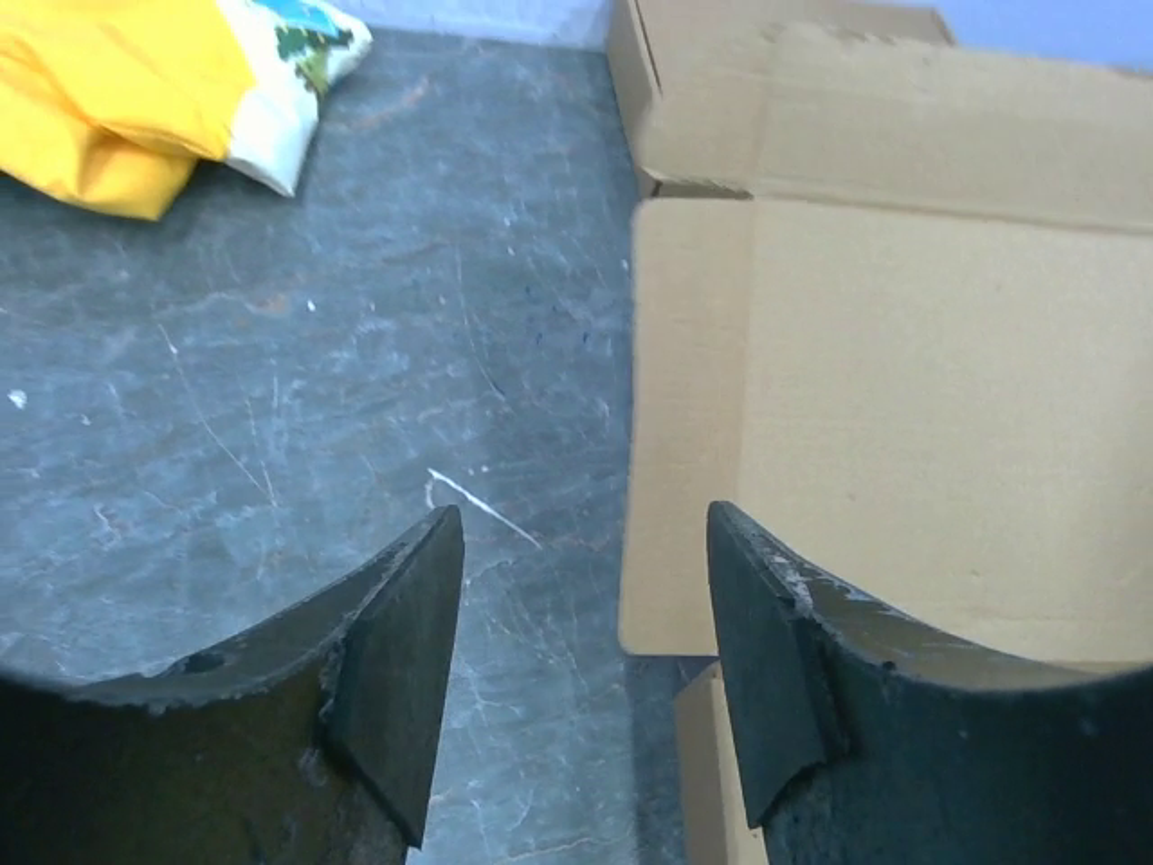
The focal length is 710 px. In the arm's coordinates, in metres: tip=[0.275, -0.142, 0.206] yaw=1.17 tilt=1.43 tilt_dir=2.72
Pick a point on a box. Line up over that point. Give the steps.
Box: pixel (658, 36)
Going straight down, the gripper lands at: (496, 699)
Gap right in the image ≈ 0.074 m
Gap up in the image ≈ 0.406 m
Image right, in the arm's axes = (cos(yaw), sin(yaw)) = (cos(1.17), sin(1.17)) = (0.390, 0.921)
Image up, in the arm's axes = (-sin(yaw), cos(yaw)) = (-0.921, 0.390)
Move = gap right · image right + gap up · image up = 0.074 · (0.390, 0.921) + 0.406 · (-0.921, 0.390) = (-0.345, 0.226) m
Target = tip + move = (0.275, -0.142) + (-0.345, 0.226) = (-0.070, 0.084) m
Distance to move = √((-0.345)² + 0.226²) = 0.412 m
Lined up already (within 0.02 m)? 0.412 ≥ 0.02, so no
